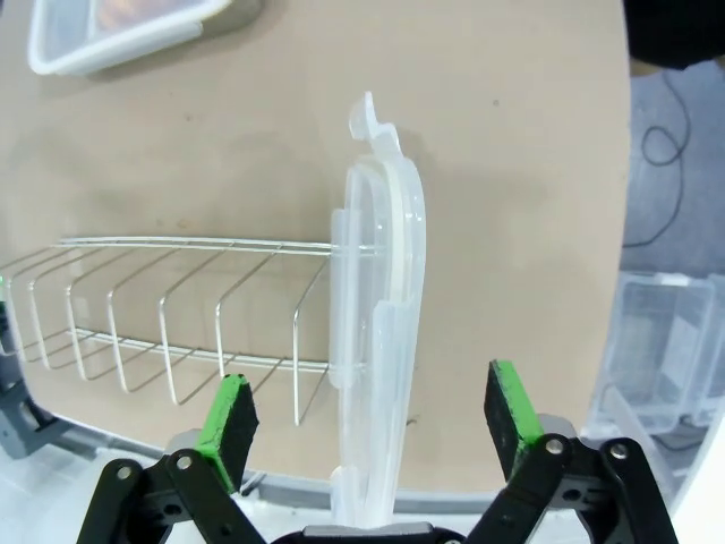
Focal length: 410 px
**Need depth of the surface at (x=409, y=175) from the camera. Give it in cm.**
11.3 centimeters.

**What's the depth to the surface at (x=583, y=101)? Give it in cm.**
22.3 centimeters.

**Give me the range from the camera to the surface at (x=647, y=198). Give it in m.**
0.998 meters.

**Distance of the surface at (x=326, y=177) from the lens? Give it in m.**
0.264 meters.

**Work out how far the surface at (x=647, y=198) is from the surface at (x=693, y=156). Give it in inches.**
9.2 inches.

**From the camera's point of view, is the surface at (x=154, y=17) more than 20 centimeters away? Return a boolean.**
True

